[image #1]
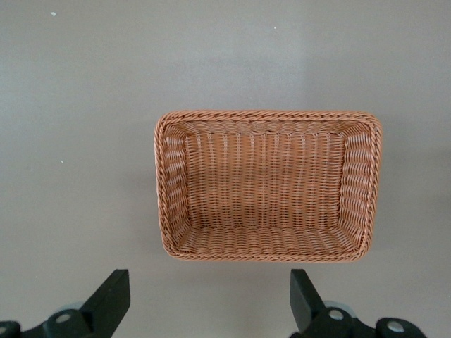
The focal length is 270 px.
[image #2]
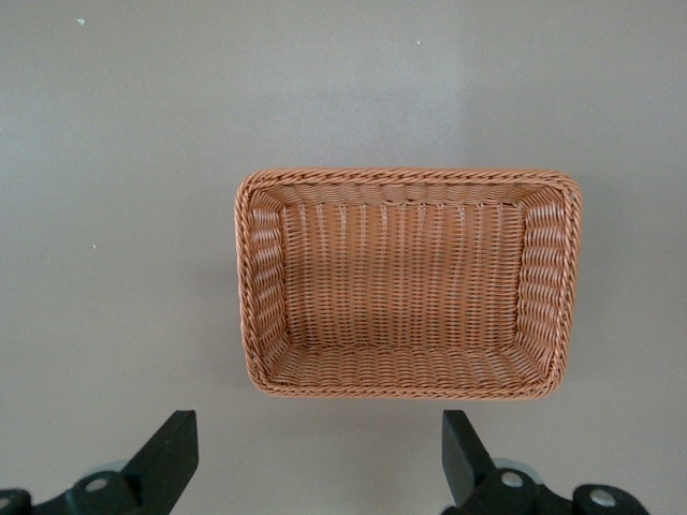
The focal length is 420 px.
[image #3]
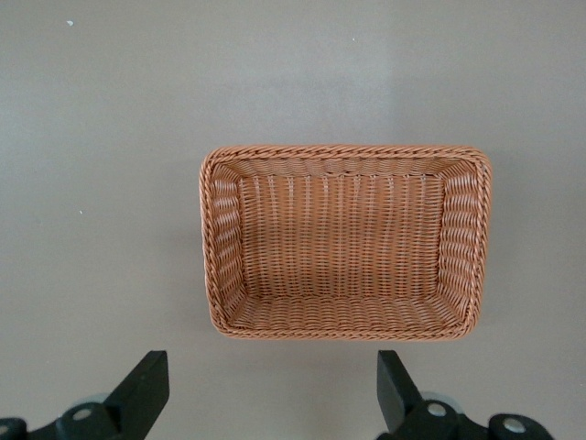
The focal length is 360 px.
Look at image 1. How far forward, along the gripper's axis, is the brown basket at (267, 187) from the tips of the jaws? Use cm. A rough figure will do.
~32 centimetres

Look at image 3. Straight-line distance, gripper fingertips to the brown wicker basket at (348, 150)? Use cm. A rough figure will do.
~29 centimetres

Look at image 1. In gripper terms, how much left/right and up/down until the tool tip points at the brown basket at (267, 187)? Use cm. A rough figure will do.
right by 8 centimetres / up by 1 centimetre

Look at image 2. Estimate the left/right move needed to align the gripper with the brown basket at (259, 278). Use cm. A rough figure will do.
left by 8 centimetres

